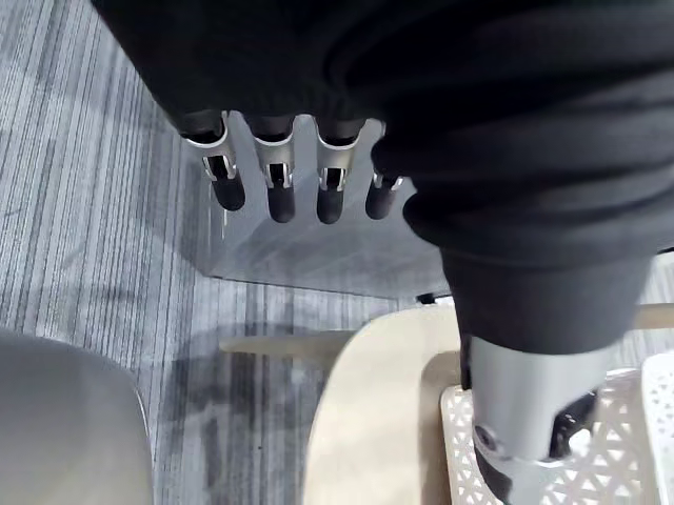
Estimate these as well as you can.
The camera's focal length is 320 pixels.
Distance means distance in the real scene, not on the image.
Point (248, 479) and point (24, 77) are 80.7 cm apart.
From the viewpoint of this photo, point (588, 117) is 4.2 cm away.
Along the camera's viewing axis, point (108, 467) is 13.1 cm out.
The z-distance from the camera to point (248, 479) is 58.2 cm.
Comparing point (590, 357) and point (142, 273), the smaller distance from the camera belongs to point (590, 357).
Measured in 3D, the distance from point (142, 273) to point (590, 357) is 64.9 cm.
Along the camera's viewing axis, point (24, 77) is 53.8 cm out.
